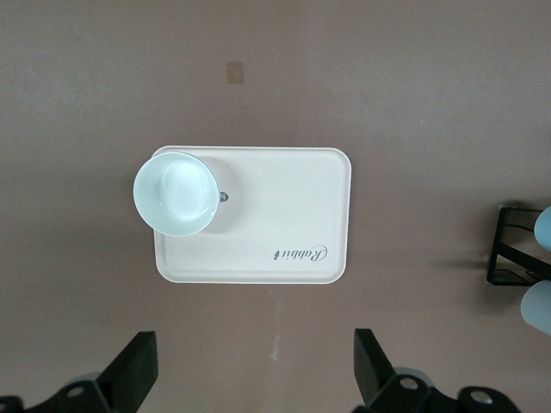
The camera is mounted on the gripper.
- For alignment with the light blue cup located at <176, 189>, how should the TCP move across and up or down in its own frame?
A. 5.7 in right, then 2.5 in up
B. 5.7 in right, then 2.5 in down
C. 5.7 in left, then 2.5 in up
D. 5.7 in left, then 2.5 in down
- C
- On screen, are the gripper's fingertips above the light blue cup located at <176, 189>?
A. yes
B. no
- B
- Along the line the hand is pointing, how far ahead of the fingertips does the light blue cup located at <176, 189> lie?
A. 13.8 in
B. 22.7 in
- A
